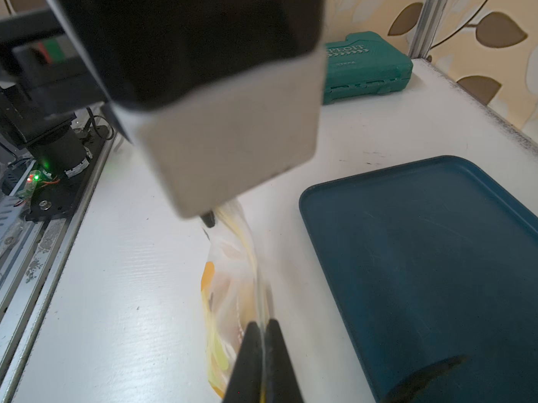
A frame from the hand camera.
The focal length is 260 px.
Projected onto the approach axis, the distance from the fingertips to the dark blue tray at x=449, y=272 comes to six inches.
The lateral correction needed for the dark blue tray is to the right.
